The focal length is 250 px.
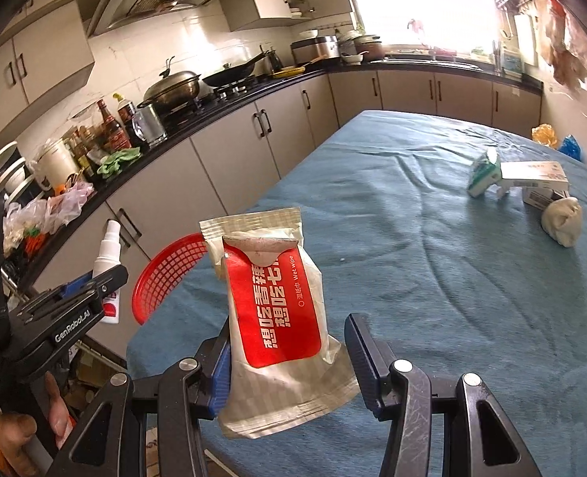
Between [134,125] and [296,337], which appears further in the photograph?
[134,125]

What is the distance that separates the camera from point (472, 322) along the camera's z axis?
0.15 meters

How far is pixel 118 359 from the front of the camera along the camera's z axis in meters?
0.72

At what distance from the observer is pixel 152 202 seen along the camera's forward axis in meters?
0.75

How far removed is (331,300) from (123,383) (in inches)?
6.58

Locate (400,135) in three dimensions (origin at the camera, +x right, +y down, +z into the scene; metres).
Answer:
(0.207, -0.204, 0.413)

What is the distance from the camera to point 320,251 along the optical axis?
0.24 m

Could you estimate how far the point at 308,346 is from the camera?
102mm

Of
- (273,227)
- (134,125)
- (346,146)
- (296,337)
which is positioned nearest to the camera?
(296,337)

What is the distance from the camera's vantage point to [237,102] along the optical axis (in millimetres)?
932

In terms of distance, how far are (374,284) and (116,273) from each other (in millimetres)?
226

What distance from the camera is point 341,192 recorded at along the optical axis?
306 mm

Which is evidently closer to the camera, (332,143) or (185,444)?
(185,444)

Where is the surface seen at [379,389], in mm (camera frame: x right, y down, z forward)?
(29, 49, 65)

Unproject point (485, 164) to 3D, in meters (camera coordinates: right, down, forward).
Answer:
(0.234, -0.096, 0.220)

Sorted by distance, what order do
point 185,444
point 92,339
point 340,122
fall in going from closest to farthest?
point 185,444 → point 92,339 → point 340,122

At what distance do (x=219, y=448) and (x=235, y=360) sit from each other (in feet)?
0.36

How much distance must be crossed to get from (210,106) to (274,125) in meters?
0.34

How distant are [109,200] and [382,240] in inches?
31.17

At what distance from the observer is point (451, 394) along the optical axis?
58 millimetres

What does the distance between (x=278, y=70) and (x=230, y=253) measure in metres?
1.89

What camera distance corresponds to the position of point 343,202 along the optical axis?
0.957ft

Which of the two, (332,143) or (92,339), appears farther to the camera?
(92,339)
